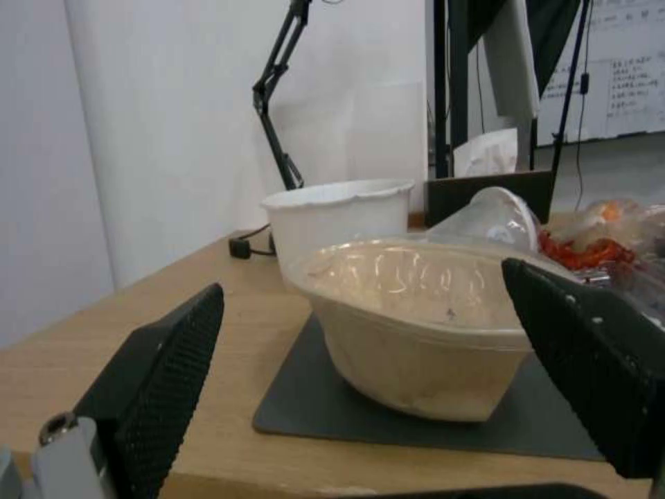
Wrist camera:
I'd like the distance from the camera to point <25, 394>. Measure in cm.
approx. 29.5 cm
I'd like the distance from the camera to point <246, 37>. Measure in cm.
approx. 79.0 cm
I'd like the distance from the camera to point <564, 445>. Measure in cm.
approx. 18.8 cm
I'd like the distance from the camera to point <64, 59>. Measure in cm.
approx. 83.1 cm
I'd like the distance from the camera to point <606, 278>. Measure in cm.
approx. 33.7 cm
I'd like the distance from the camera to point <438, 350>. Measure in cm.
approx. 17.9 cm
